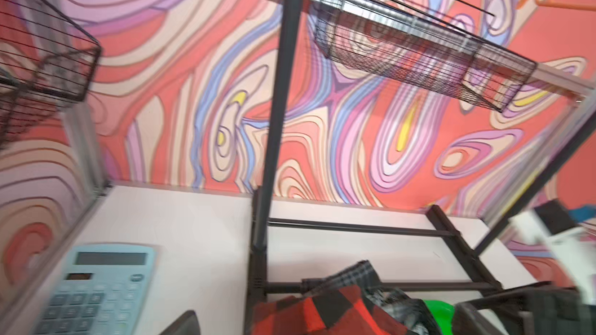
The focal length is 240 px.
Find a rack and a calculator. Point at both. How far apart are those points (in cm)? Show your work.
Rack: pixel (34, 54), depth ≈ 39.4 cm
Calculator: pixel (87, 319), depth ≈ 33.9 cm
Difference in the image plane ≈ 40.1 cm
Depth difference = 39.4 − 33.9 = 5.5 cm
Total distance = √(difference in the image plane² + depth difference²) = √(40.1² + 5.5²) = 40.5 cm
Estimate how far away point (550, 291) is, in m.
0.24
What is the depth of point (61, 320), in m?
0.33
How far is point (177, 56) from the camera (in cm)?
48.0
